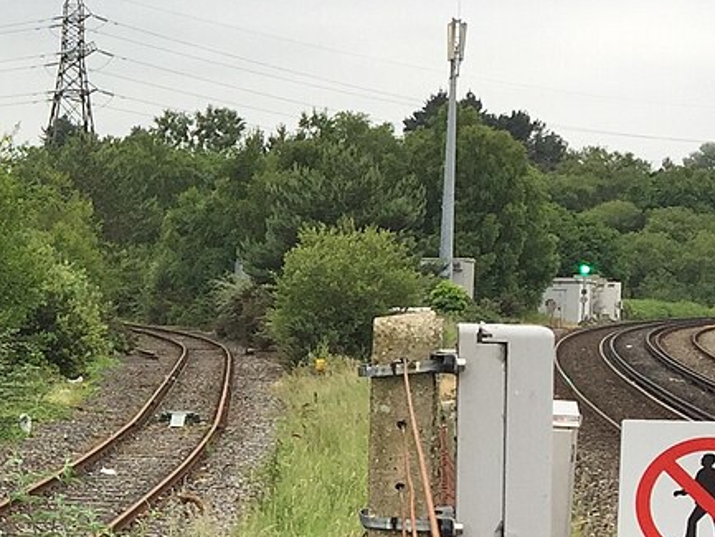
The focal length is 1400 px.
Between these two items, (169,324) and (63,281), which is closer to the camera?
(63,281)

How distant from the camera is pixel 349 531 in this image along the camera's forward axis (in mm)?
8987

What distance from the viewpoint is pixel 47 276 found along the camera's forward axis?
29031mm

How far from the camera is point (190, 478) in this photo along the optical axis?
51.8 feet

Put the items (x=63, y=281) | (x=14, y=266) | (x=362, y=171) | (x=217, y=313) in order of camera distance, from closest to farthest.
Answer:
1. (x=14, y=266)
2. (x=63, y=281)
3. (x=362, y=171)
4. (x=217, y=313)

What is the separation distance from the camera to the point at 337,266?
95.9 feet

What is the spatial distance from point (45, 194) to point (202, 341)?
6.48 metres

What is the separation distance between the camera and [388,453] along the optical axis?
154 inches

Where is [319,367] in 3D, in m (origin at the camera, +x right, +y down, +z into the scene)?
(-0.72, 1.88, 26.59)

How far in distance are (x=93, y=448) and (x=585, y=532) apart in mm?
8355

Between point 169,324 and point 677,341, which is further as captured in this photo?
point 169,324

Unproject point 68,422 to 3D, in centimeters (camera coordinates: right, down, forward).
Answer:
(-444, 236, 2139)

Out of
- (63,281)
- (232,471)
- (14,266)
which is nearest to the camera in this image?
(232,471)

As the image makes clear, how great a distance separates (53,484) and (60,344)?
15.3 metres

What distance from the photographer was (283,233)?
133ft

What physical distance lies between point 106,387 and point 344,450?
14.3 metres

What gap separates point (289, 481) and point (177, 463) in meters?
5.02

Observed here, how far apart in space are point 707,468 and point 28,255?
23.6m

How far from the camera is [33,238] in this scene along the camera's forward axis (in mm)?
28613

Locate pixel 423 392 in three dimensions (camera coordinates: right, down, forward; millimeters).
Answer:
(182, 341, 3862)

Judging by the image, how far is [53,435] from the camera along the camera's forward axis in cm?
1969

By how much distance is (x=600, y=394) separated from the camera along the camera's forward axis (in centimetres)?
2507

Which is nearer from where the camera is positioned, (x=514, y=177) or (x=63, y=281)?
(x=63, y=281)
